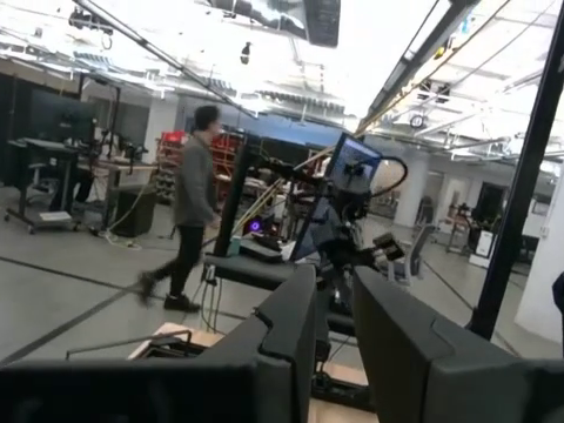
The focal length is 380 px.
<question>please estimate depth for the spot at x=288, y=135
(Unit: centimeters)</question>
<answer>538.7 cm</answer>
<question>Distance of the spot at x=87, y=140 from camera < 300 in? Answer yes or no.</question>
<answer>yes</answer>
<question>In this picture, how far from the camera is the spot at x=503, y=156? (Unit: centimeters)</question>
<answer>497.0 cm</answer>
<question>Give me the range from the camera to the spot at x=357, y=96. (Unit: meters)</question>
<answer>5.141 m</answer>
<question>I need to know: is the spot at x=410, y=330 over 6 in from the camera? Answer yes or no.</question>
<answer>no</answer>
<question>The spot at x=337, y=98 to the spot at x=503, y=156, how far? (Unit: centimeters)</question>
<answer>237.6 cm</answer>
